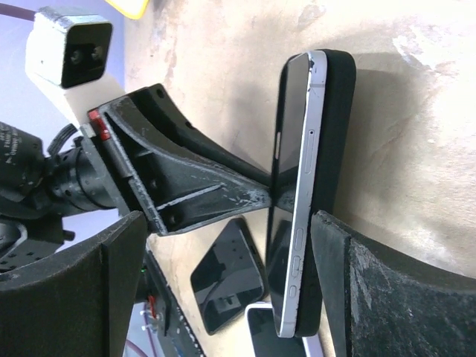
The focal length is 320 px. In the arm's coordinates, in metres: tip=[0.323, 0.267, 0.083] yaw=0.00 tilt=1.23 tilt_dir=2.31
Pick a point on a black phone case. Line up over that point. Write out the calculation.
Black phone case: pixel (341, 63)
Spot straight below the gripper: (340, 203)
Gap right in the image ≈ 0.028 m
Gap up in the image ≈ 0.066 m
Image right, in the arm's axes = (cos(yaw), sin(yaw)) = (cos(0.00), sin(0.00)) = (1.000, 0.000)
Image up, in the arm's axes = (-sin(yaw), cos(yaw)) = (0.000, 1.000)
Move = gap right × image right + gap up × image up = 0.028 × (1.000, 0.000) + 0.066 × (0.000, 1.000) = (0.028, 0.066) m
Target = tip + move = (0.323, 0.267) + (0.028, 0.066) = (0.351, 0.333) m
Distance to move = √(0.028² + 0.066²) = 0.072 m
Lined up to begin with (within 0.02 m)? 0.072 ≥ 0.02, so no
